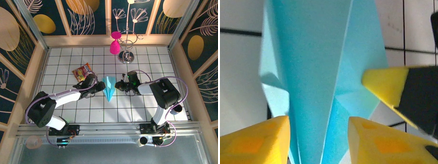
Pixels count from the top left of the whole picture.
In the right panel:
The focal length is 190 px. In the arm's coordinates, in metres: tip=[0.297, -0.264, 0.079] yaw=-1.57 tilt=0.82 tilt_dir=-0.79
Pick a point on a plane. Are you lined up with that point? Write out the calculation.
Plane: at (311, 49)
Where the gripper would land if lowered vertically: (264, 105)
Offset right in the image ≈ 0.017 m
Offset up in the image ≈ 0.041 m
Image right, in the arm's axes = (cos(yaw), sin(yaw)) = (cos(-1.57), sin(-1.57)) = (0.001, -1.000)
Image up, in the arm's axes = (-sin(yaw), cos(yaw)) = (1.000, 0.001)
Move = offset right × image right + offset up × image up = 0.017 × (0.001, -1.000) + 0.041 × (1.000, 0.001) = (0.041, -0.017) m
Goal = tip + move = (0.297, -0.264) + (0.041, -0.017) = (0.338, -0.281) m
Distance to move = √(0.041² + (-0.017)²) = 0.044 m
Lined up (within 0.02 m)? 0.044 ≥ 0.02, so no
